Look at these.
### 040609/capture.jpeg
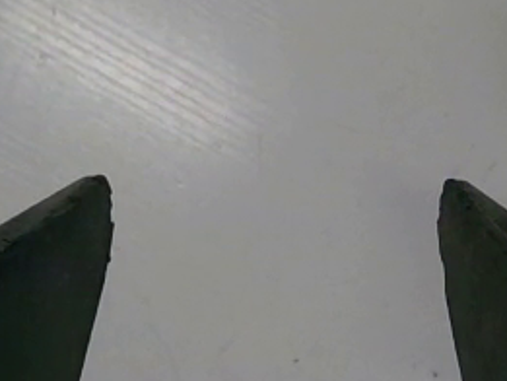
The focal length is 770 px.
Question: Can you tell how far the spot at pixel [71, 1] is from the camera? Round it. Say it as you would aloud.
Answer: thirty-two centimetres

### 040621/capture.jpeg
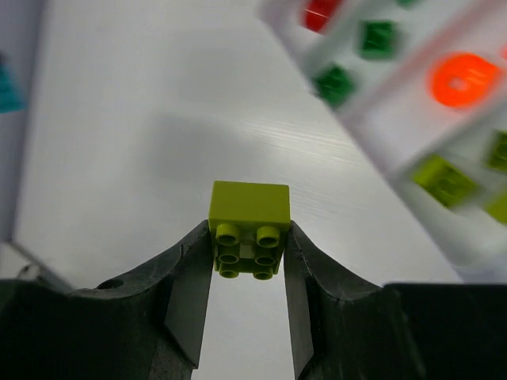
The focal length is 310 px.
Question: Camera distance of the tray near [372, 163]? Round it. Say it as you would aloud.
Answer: thirty-three centimetres

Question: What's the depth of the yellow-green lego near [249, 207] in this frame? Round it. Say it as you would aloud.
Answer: thirteen centimetres

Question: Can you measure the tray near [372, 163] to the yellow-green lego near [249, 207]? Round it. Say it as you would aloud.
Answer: twenty-four centimetres

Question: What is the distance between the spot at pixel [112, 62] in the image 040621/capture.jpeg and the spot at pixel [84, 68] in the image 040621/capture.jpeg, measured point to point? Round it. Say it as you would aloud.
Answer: ten centimetres

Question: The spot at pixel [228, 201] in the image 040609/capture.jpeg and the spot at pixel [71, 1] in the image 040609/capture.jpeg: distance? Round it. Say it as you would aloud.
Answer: eleven centimetres

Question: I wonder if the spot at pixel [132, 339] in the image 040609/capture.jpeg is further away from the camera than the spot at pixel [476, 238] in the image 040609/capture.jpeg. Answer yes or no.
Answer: yes

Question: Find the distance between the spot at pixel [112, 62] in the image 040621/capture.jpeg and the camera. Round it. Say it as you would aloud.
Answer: fifty-eight centimetres

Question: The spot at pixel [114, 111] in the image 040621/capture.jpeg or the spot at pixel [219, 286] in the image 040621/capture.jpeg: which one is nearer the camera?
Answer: the spot at pixel [219, 286] in the image 040621/capture.jpeg

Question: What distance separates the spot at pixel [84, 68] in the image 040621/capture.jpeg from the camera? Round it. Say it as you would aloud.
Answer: sixty-three centimetres

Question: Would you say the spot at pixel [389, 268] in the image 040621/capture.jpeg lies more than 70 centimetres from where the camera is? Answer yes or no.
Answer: no

